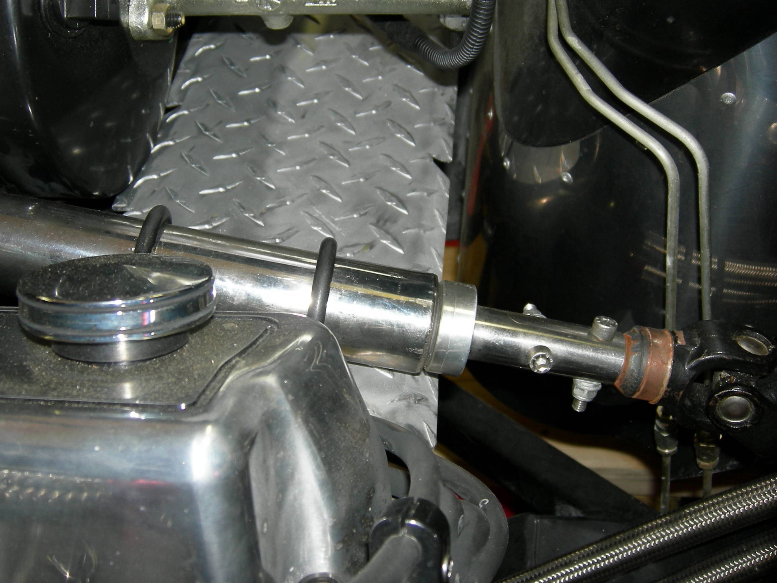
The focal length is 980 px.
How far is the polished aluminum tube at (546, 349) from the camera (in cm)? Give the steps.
Opposite edges: (473, 332), (624, 362)
Physical size: about 6.6 cm
Size in pixels = sqrt((624 - 473)^2 + (362 - 332)^2) = 154 px
Distance from the camera = focal length * physical size / size in pixels = 980 * 6.6 / 154 = 42.0 cm
